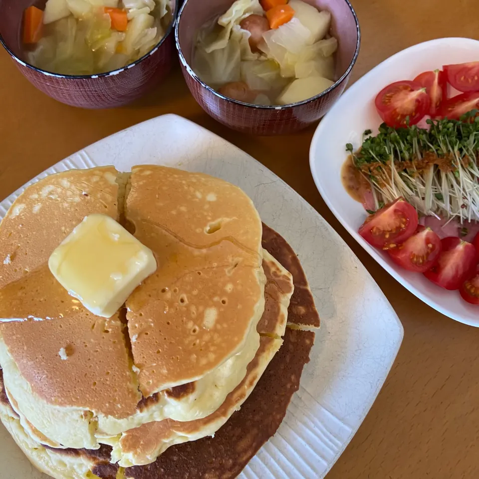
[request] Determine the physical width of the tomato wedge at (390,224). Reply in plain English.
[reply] The tomato wedge at (390,224) has a width of 0.025 meters.
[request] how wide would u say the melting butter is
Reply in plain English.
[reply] The physical width of the melting butter comes out to 0.047 meters.
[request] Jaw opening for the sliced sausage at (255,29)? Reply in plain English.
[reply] Width-wise, the sliced sausage at (255,29) comes in at 0.018 meters.
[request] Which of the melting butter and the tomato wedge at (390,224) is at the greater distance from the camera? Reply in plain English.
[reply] Between the melting butter and the tomato wedge at (390,224), the greater distance from the camera belongs to the tomato wedge.
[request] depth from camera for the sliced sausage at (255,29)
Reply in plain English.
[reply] Measured from the camera, the sliced sausage at (255,29) is 0.397 meters away.
